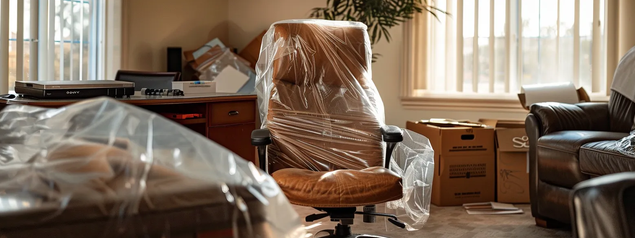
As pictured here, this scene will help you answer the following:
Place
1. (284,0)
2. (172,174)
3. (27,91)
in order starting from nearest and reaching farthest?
(172,174) < (27,91) < (284,0)

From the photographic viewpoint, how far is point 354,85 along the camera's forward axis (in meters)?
2.60

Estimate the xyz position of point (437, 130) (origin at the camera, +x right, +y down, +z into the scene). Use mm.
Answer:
(714, 67, 3448)

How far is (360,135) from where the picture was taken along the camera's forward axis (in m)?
2.49

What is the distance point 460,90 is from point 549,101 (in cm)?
87

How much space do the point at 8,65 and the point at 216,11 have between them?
187 cm

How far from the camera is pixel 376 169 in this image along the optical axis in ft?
7.02

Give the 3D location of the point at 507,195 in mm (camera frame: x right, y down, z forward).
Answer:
(1136, 457, 3470)

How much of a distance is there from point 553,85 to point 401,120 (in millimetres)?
1200

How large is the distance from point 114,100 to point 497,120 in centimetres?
320

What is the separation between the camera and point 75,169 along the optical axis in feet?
2.92

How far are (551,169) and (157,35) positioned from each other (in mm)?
2873

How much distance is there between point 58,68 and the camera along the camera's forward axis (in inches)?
141

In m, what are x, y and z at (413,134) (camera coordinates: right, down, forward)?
(0.44, 0.07, 2.64)

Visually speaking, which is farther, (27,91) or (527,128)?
(527,128)

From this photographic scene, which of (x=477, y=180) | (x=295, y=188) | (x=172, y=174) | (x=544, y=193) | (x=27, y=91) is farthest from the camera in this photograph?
(x=477, y=180)

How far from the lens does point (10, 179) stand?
0.94 m

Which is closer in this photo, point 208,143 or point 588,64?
point 208,143

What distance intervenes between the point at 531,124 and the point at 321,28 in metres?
1.21

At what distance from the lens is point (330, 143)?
2.47 meters

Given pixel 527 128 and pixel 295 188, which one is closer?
pixel 295 188

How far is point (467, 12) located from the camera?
13.7ft

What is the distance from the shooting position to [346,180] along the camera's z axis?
6.61ft
